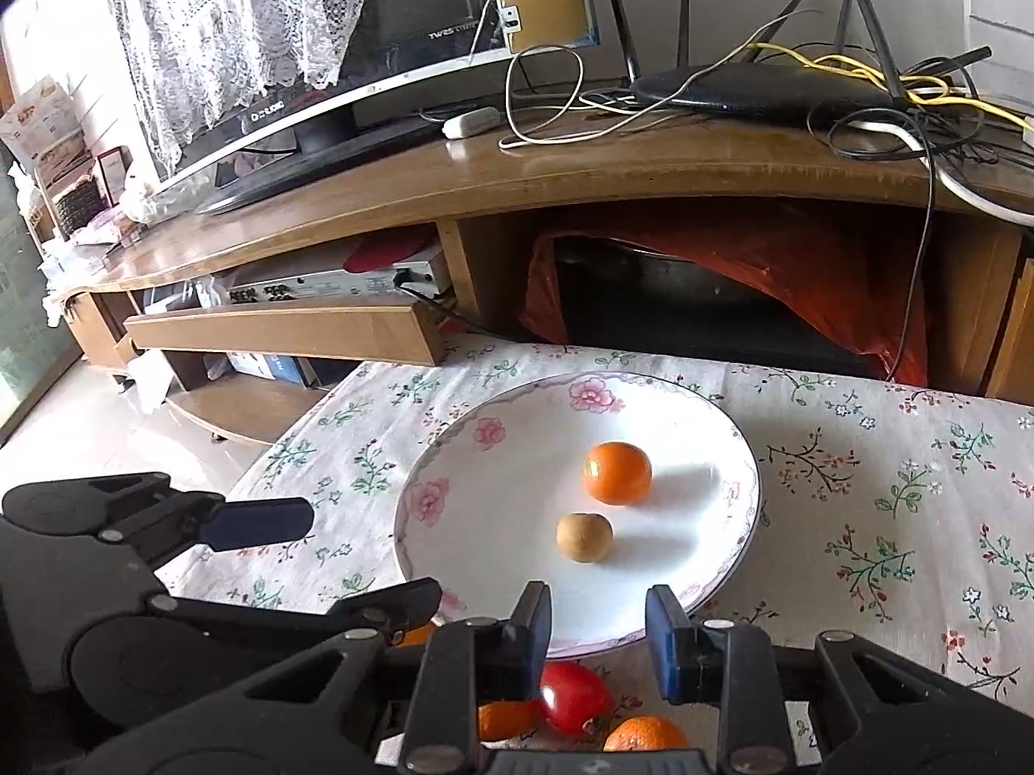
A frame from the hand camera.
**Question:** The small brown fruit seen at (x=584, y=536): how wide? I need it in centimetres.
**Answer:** Approx. 2.7 centimetres.

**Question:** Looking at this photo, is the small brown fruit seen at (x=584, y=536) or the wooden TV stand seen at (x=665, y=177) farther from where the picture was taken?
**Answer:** The wooden TV stand.

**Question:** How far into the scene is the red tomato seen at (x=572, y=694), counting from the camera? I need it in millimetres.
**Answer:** Approx. 204 millimetres.

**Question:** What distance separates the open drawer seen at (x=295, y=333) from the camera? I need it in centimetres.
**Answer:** Approx. 46.0 centimetres.

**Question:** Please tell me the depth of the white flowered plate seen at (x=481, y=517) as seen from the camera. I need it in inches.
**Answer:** Approx. 11.6 inches.

